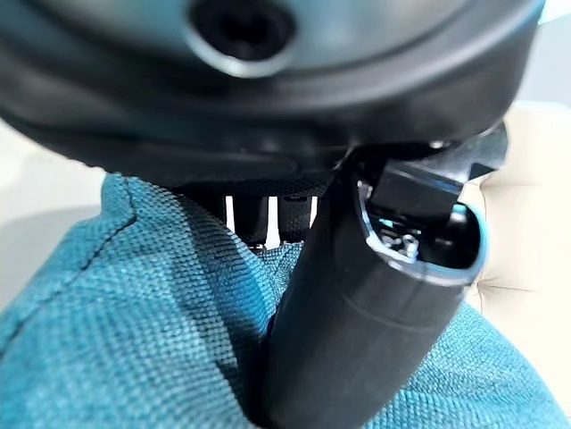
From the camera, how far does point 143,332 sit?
2.47 inches

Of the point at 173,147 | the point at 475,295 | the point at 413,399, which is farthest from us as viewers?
the point at 475,295

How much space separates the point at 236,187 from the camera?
0.08m

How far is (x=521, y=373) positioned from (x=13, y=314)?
0.16m

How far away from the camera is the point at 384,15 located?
1.65 inches

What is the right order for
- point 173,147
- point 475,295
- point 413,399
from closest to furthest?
point 173,147
point 413,399
point 475,295

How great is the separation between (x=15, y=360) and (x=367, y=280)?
0.245 feet

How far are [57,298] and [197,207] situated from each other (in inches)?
1.51

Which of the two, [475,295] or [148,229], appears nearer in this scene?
[148,229]

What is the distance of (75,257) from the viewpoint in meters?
0.07

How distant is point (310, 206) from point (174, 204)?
0.212 feet

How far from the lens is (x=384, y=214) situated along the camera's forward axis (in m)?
0.07

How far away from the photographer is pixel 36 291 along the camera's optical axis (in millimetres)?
65

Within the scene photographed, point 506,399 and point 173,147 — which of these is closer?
point 173,147

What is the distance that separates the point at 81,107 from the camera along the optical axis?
0.05 metres

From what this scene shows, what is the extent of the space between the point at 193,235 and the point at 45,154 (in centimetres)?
18.0

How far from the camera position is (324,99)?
48 millimetres

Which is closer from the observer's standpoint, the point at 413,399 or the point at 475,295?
the point at 413,399

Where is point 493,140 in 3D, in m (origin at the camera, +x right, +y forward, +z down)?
(0.047, 0.066, -0.020)

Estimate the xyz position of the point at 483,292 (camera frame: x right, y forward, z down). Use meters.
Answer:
(0.373, 0.549, 0.137)

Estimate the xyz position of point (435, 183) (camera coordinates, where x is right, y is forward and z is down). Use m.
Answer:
(0.031, 0.061, -0.009)

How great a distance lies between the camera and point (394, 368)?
6.4 centimetres
